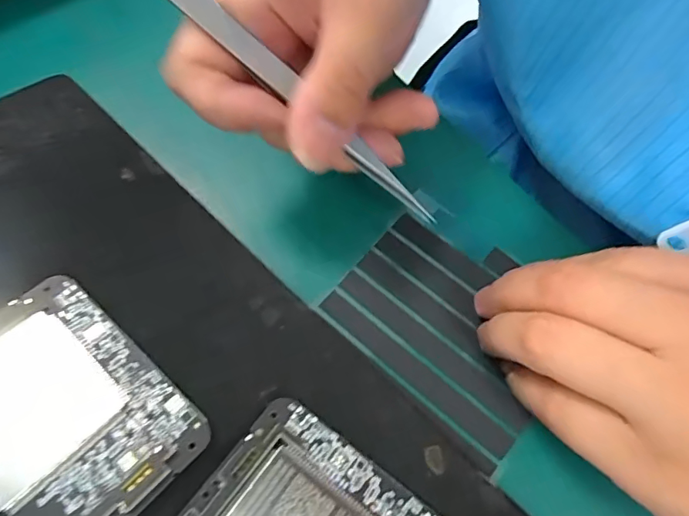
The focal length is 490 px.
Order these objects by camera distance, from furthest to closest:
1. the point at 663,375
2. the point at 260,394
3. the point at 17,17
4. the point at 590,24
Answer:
the point at 17,17, the point at 590,24, the point at 260,394, the point at 663,375

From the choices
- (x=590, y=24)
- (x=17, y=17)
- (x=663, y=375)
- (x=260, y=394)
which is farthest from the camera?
(x=17, y=17)

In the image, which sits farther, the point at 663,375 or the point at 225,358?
the point at 225,358

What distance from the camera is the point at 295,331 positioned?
0.157 meters

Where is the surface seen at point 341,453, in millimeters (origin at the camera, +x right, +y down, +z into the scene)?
(-1, 55, 137)

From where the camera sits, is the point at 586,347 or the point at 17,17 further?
the point at 17,17

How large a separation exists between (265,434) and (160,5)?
279 mm

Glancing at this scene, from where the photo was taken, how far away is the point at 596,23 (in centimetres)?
17.5

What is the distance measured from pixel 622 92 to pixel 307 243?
139mm

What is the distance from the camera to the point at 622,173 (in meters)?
0.177

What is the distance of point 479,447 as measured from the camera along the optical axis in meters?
0.183

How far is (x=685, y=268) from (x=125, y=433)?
16.7 cm

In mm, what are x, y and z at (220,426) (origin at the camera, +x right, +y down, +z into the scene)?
(-36, 49, 141)

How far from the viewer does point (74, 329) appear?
0.480 feet

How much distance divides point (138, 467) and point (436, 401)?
108mm

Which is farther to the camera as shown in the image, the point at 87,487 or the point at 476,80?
the point at 476,80

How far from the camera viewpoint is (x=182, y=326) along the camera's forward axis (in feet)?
0.506

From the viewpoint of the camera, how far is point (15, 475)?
12.4 cm

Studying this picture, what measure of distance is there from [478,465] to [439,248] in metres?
0.088

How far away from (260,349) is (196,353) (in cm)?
2.0

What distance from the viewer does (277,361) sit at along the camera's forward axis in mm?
153

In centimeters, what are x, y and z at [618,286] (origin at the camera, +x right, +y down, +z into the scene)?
(8.0, 0.8, 14.3)

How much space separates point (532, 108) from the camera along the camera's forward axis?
203 mm
